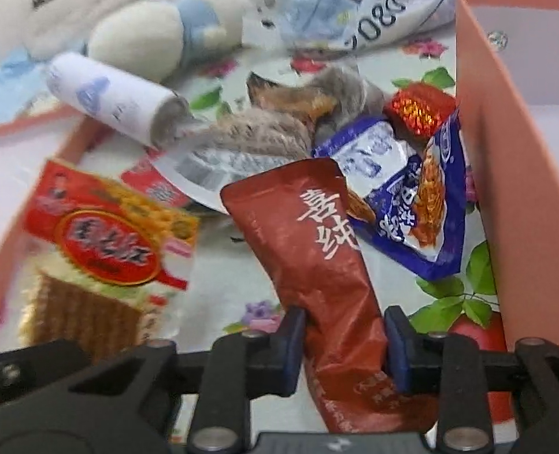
Depth to the blue packet near (422,208), please. Report lengths in cm. Answer: 27.9 cm
How far away does point (93,229) sit from the point where this was shot? Report lengths in cm. Answer: 20.1 cm
Work out how far the dark red snack pouch near (323,248) is from the blue packet near (422,208). Report lengths in cm. Answer: 15.5 cm
Given the dark red snack pouch near (323,248) and point (555,75), return the one farther from the camera. Answer: Point (555,75)
When you look at this picture and think about how far things are from the camera, which would you say is nearer, point (124,180) or the deep pink box near (537,203)? Answer: The deep pink box near (537,203)
Tell me the distance from the viewpoint to point (79,184). Report lengths in cm. Answer: 20.2 cm
